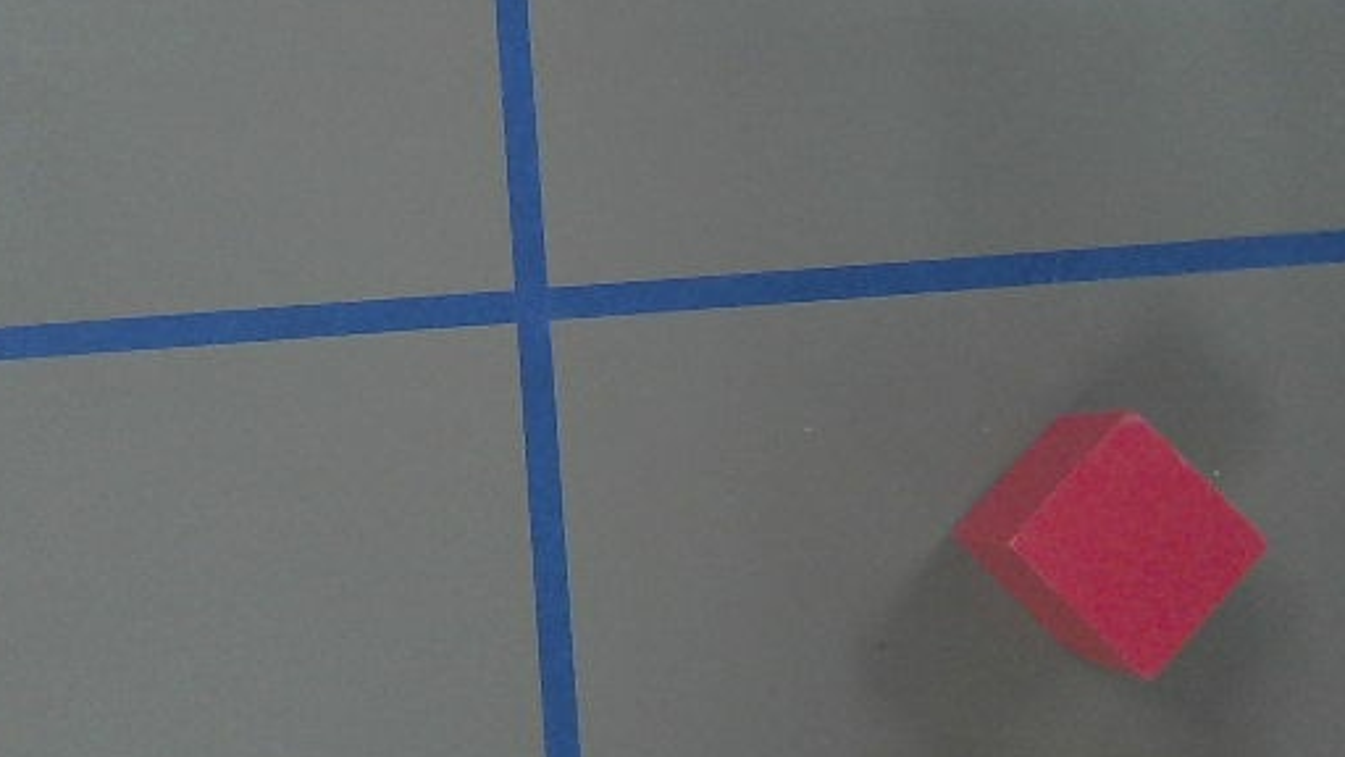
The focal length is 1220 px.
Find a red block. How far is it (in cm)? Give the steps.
Position in the image: (1109, 537)
Endpoints: (1024, 455), (1200, 624)
Size in pixels = √((1200 − 1024)² + (624 − 455)²) = 244 px
Actual size ≈ 6.4 cm
Distance = focal length × actual size ÷ size in pixels = 1220 × 6.4 ÷ 244 = 32.0 cm
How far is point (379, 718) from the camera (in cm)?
35.7
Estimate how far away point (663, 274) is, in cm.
37.2
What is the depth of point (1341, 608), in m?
0.36
